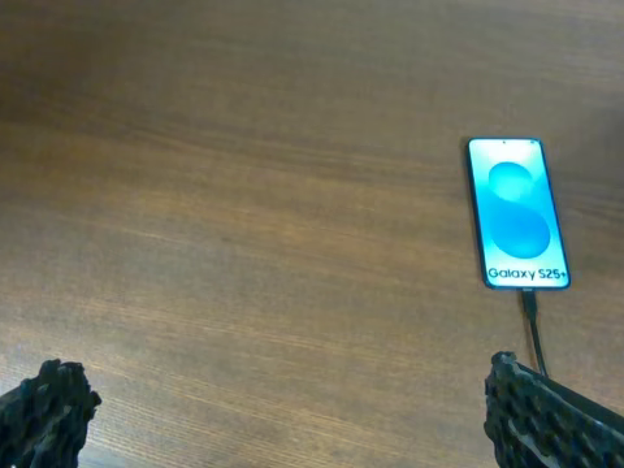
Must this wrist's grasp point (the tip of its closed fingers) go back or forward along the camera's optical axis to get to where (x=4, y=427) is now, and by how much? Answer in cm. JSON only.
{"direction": "back", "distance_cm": 3.0}

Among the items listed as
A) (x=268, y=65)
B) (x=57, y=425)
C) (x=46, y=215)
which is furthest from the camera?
(x=268, y=65)

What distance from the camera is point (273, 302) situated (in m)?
0.381

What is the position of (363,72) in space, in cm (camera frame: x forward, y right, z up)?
(48.0, 5.8, 18.3)

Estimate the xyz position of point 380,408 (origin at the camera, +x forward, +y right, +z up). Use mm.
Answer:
(350, 56, -144)

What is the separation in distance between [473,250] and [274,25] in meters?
0.345

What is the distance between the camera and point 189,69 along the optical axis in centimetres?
47.7

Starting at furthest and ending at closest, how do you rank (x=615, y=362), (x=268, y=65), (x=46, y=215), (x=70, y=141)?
(x=268, y=65), (x=70, y=141), (x=46, y=215), (x=615, y=362)

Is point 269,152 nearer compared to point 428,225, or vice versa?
point 428,225

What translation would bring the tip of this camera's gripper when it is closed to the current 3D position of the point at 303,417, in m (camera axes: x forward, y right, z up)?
(0.251, -0.002, -0.117)

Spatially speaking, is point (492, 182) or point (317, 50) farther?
point (317, 50)

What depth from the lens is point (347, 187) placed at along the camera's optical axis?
16.75 inches

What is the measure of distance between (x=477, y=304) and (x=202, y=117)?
33.5cm

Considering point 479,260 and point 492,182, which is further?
point 492,182

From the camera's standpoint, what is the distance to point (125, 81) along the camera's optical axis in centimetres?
47.0

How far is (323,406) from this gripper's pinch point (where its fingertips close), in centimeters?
27.7

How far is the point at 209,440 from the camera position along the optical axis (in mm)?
338

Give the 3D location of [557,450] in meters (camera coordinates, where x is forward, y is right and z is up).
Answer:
(0.076, 0.043, -0.038)

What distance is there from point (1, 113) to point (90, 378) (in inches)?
12.48

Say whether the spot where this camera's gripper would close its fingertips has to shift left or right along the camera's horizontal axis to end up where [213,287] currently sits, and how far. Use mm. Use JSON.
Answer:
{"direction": "left", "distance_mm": 85}

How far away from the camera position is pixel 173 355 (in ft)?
1.184

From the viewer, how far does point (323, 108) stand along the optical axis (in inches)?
18.12

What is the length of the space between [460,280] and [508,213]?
8.4 cm

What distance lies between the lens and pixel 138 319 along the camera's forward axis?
37.1 centimetres

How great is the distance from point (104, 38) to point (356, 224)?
0.378m

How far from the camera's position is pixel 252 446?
13.26 inches

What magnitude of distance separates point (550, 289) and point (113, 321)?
39.5 cm
